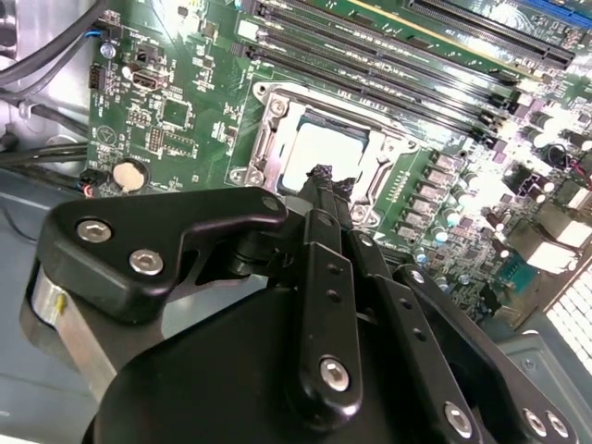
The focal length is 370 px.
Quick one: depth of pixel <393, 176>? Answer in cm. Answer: Somewhere near 23.0 centimeters.
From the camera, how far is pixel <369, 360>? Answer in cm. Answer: It's 7.9 centimeters away.
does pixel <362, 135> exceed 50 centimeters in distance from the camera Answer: no
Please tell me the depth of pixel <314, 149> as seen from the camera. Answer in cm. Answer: It's 21.6 centimeters away.
